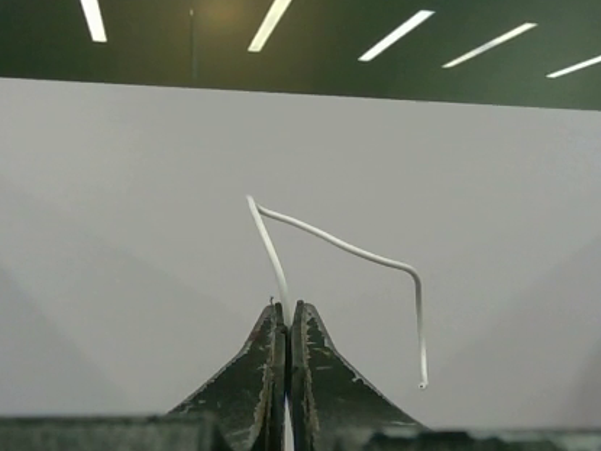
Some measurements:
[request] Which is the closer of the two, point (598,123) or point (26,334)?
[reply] point (26,334)
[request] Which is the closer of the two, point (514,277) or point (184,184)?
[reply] point (184,184)
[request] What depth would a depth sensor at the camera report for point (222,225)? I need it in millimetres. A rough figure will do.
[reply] 707
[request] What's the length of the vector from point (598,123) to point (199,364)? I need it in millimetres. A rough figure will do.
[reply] 654
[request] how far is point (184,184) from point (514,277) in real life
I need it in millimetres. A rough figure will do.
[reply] 476
